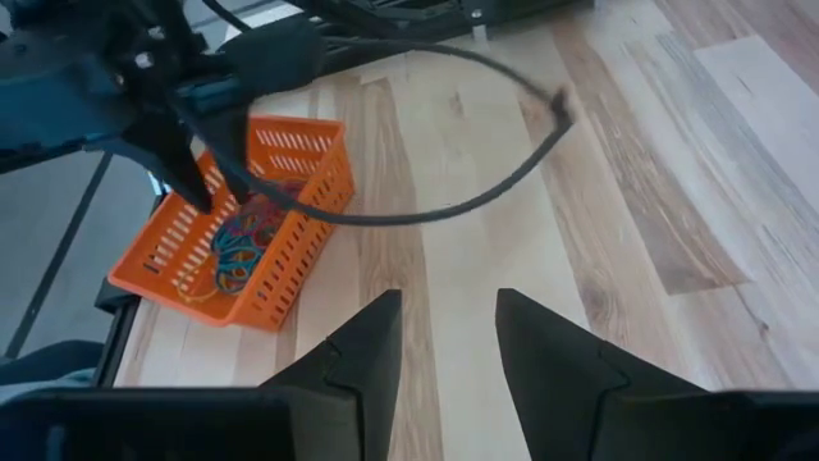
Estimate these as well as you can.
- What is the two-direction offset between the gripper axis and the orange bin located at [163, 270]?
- left: 7.3 in, down: 2.8 in
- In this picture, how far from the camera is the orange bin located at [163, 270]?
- around 11.5 in
